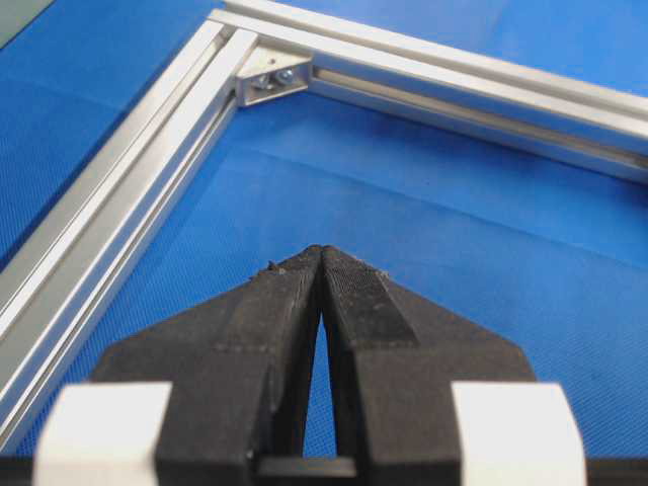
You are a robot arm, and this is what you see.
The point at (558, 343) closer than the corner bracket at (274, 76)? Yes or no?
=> Yes.
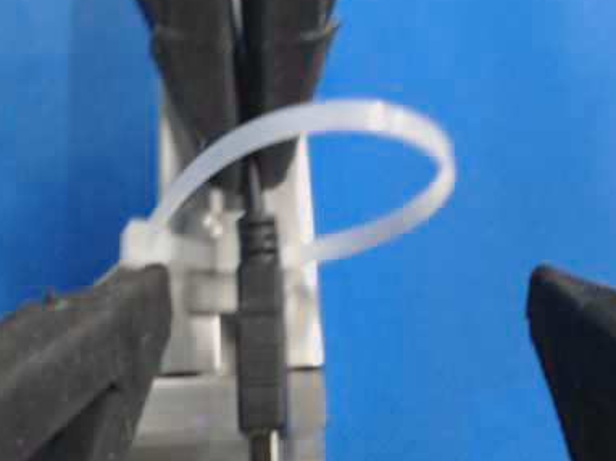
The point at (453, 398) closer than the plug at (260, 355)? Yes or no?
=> No.
